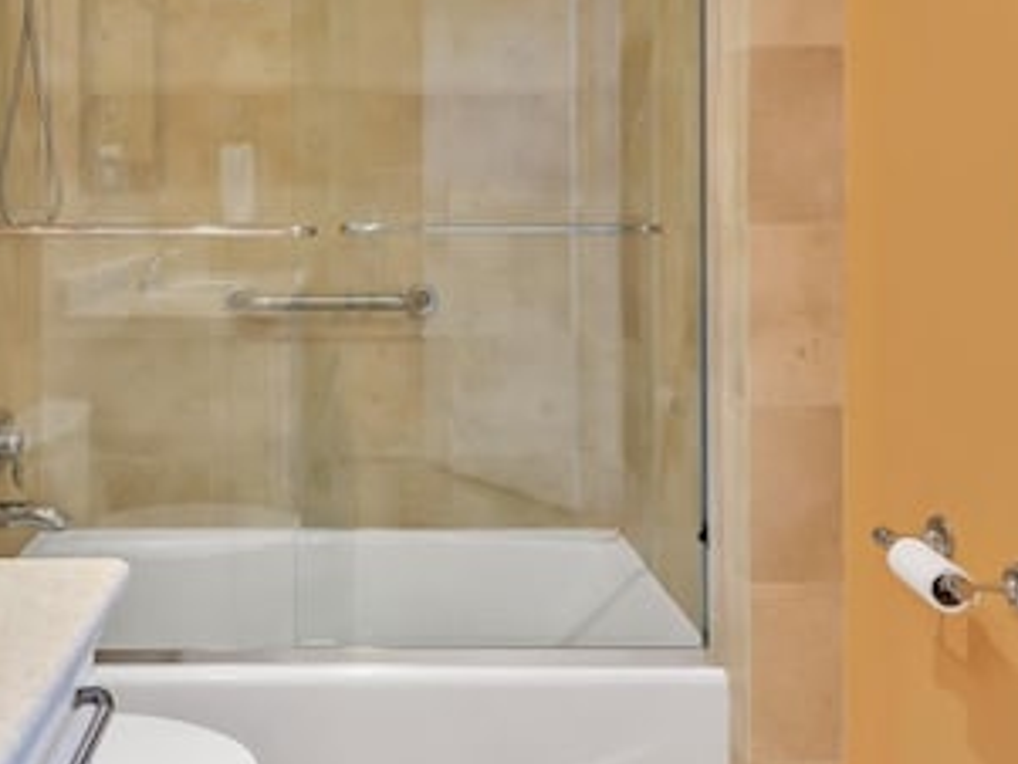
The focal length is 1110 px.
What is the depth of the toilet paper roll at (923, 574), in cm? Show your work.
Endpoints: (892, 541), (969, 607)
Actual span ≈ 13.0 cm
Span in pixels = √((969 - 892)² + (607 - 541)²) = 101 px
Depth = focal length × actual span / span in pixels = 1110 × 13.0 / 101 = 142.9 cm
